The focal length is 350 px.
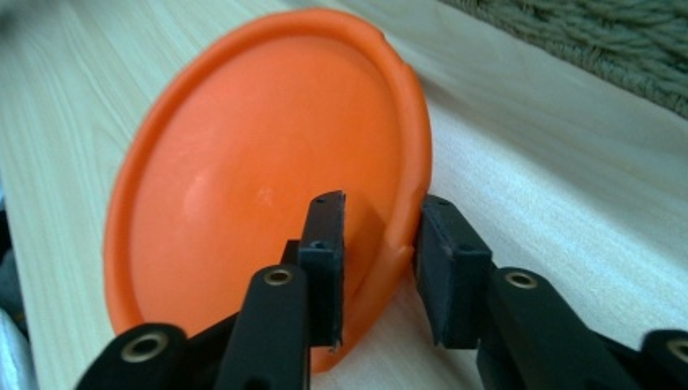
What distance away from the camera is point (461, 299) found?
7.0 centimetres

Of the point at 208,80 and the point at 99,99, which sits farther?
the point at 99,99

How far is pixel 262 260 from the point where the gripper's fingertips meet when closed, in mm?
39

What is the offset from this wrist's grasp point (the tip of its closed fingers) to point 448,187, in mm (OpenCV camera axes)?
(29, -9, 15)

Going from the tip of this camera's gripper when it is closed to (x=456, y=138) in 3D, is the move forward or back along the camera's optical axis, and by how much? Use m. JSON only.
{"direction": "forward", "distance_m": 0.022}

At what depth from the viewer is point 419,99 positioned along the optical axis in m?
0.095

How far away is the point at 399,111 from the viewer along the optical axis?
0.096m

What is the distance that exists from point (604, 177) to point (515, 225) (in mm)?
31

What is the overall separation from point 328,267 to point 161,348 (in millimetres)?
31

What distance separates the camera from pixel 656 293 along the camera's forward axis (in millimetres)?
96

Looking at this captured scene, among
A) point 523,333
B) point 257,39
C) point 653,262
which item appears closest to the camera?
point 523,333

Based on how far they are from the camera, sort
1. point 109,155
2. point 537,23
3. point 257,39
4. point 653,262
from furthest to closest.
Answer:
point 109,155
point 257,39
point 537,23
point 653,262

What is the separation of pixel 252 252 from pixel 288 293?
0.063 meters

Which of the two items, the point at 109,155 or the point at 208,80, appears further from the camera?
the point at 109,155

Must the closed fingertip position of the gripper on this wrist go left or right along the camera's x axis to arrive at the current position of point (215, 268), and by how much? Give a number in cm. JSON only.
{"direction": "left", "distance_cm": 5.5}

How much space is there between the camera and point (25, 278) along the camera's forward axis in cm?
18.1

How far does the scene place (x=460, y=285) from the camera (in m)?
0.069

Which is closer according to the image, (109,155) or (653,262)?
(653,262)

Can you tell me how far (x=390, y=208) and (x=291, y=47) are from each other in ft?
0.280

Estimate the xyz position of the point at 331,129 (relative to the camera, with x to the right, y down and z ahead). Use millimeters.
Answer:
(-4, -23, 125)

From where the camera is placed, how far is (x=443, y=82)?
14.6 cm

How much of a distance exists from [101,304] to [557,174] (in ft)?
0.636

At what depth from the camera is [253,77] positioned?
15.2 cm

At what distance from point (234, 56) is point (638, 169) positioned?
16.0 centimetres

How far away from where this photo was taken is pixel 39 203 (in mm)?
202

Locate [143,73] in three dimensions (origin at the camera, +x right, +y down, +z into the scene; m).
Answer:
(-0.127, -0.077, 0.223)

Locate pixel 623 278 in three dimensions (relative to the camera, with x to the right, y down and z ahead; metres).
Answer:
(0.080, 0.024, 0.100)
